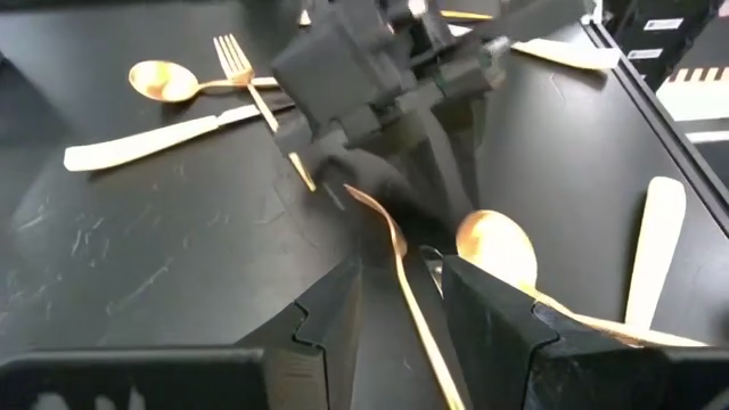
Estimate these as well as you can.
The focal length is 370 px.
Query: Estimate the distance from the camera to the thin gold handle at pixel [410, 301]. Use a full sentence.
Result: Seen from the camera, the thin gold handle at pixel [410, 301] lies at a depth of 21 centimetres.
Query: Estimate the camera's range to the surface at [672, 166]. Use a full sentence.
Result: The surface at [672, 166] lies at roughly 26 centimetres from the camera.
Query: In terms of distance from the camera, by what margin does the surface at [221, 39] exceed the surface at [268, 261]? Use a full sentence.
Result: How much farther the surface at [221, 39] is than the surface at [268, 261] from the camera: 14 centimetres.
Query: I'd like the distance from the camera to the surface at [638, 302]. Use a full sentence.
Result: In camera coordinates, the surface at [638, 302] has a depth of 20 centimetres.
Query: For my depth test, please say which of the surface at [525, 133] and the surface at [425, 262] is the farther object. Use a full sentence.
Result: In this photo, of the surface at [525, 133] and the surface at [425, 262], the more distant one is the surface at [525, 133].
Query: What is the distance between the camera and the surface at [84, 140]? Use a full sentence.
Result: The surface at [84, 140] appears at a camera distance of 30 centimetres.
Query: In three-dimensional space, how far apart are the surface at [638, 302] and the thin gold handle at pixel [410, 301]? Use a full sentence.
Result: The real-world distance between the surface at [638, 302] and the thin gold handle at pixel [410, 301] is approximately 13 centimetres.
